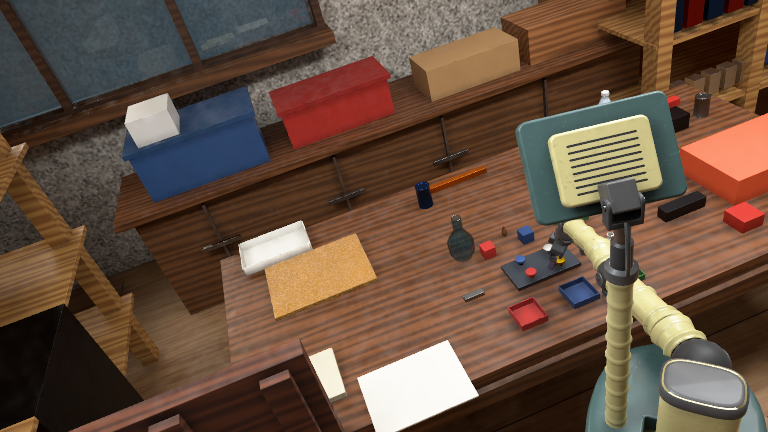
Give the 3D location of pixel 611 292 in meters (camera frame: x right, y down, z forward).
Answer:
(0.417, 0.140, 1.007)

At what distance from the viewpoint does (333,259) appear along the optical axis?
240.1 cm

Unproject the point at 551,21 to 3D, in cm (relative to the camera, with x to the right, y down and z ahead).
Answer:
(100.8, -117.0, 330.5)

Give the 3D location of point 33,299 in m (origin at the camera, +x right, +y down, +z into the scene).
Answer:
(-1.542, 0.367, 2.417)

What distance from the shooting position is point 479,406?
183.4cm

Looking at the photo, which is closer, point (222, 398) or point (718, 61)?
point (222, 398)

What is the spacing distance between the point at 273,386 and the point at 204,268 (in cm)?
218.1

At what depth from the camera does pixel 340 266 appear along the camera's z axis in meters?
2.353

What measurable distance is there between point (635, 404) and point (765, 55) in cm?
312.0

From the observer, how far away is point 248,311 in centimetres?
228.8

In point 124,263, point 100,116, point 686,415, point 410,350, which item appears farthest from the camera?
point 124,263

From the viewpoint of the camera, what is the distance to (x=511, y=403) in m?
2.546

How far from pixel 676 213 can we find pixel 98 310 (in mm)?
2943

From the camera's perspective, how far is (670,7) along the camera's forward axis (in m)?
2.836

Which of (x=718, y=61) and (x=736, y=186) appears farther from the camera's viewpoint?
(x=718, y=61)

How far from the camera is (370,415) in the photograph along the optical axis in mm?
1754

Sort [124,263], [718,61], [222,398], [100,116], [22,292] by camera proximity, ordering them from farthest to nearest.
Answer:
[124,263]
[718,61]
[100,116]
[22,292]
[222,398]

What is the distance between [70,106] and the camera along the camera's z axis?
3.334 metres

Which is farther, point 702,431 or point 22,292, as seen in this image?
point 22,292

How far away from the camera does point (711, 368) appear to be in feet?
3.410

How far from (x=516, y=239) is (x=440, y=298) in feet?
1.402

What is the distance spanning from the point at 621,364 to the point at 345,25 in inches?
122.62

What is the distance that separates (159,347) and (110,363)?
33.68 inches
